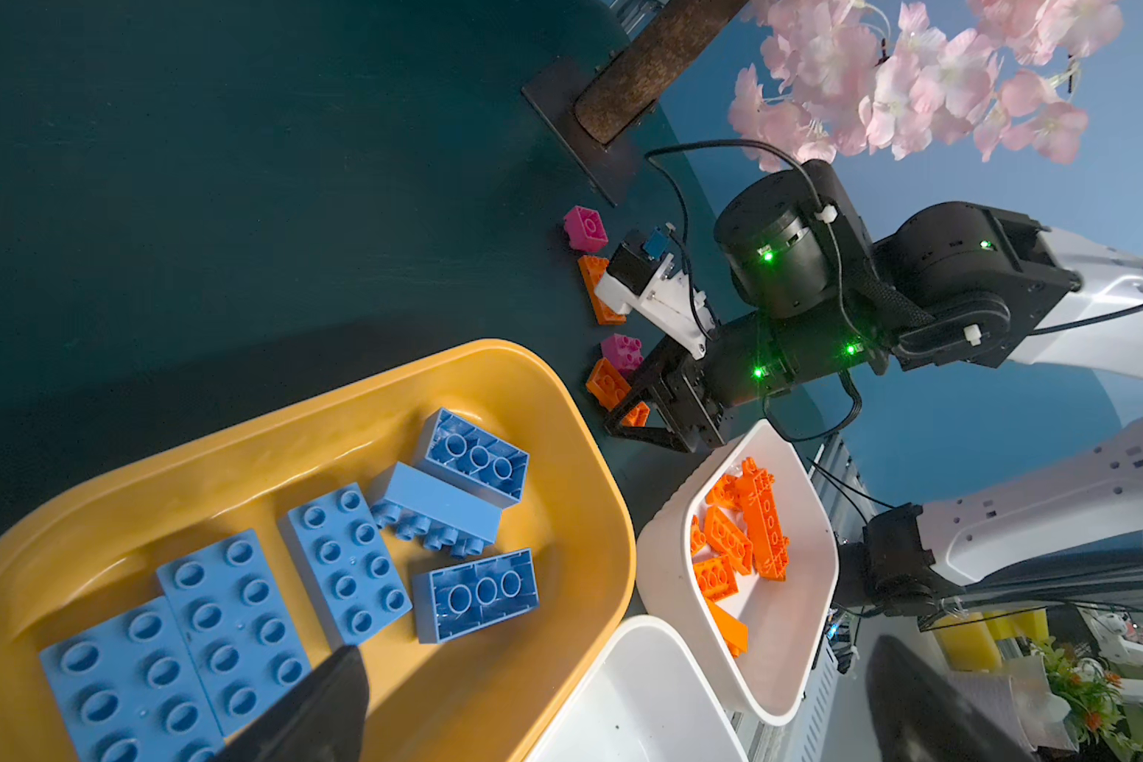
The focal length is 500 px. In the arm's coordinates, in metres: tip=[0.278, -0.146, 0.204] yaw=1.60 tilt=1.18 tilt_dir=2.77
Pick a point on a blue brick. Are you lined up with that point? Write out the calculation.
Blue brick: pixel (222, 590)
Going straight down, the gripper lands at: (293, 692)
Error right in the picture ≈ -0.040 m
Error up in the picture ≈ 0.030 m
Picture right, in the arm's axes = (cos(yaw), sin(yaw)) = (cos(1.60), sin(1.60)) = (-0.029, 1.000)
Picture up, in the arm's axes = (-sin(yaw), cos(yaw)) = (-1.000, -0.029)
Move = error right × picture right + error up × picture up = -0.040 × (-0.029, 1.000) + 0.030 × (-1.000, -0.029) = (-0.029, -0.041) m
Target = tip + move = (0.278, -0.146) + (-0.029, -0.041) = (0.249, -0.187) m
Length of the move = √((-0.029)² + (-0.041)²) = 0.050 m
Lined up (within 0.02 m)? 0.050 ≥ 0.02, so no
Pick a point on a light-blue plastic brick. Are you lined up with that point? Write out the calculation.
Light-blue plastic brick: pixel (128, 691)
Going straight down, the gripper lands at: (293, 692)
Error right in the picture ≈ -0.056 m
Error up in the picture ≈ 0.000 m
Picture right, in the arm's axes = (cos(yaw), sin(yaw)) = (cos(1.60), sin(1.60)) = (-0.029, 1.000)
Picture up, in the arm's axes = (-sin(yaw), cos(yaw)) = (-1.000, -0.029)
Move = error right × picture right + error up × picture up = -0.056 × (-0.029, 1.000) + 0.000 × (-1.000, -0.029) = (0.002, -0.056) m
Target = tip + move = (0.278, -0.146) + (0.002, -0.056) = (0.280, -0.202) m
Length of the move = √(0.002² + (-0.056)²) = 0.056 m
Lined up (within 0.02 m)? 0.056 ≥ 0.02, so no
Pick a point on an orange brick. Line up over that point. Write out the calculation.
Orange brick: pixel (727, 538)
Going straight down, the gripper lands at: (293, 692)
Error right in the picture ≈ 0.326 m
Error up in the picture ≈ 0.117 m
Picture right, in the arm's axes = (cos(yaw), sin(yaw)) = (cos(1.60), sin(1.60)) = (-0.029, 1.000)
Picture up, in the arm's axes = (-sin(yaw), cos(yaw)) = (-1.000, -0.029)
Move = error right × picture right + error up × picture up = 0.326 × (-0.029, 1.000) + 0.117 × (-1.000, -0.029) = (-0.126, 0.323) m
Target = tip + move = (0.278, -0.146) + (-0.126, 0.323) = (0.152, 0.177) m
Length of the move = √((-0.126)² + 0.323²) = 0.347 m
Lined up to begin with (within 0.02 m)? 0.347 ≥ 0.02, so no
